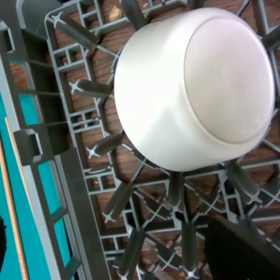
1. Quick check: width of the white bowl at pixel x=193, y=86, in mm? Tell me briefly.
Something like 105 mm.
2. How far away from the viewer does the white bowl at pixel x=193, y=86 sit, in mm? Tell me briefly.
Maybe 146 mm.
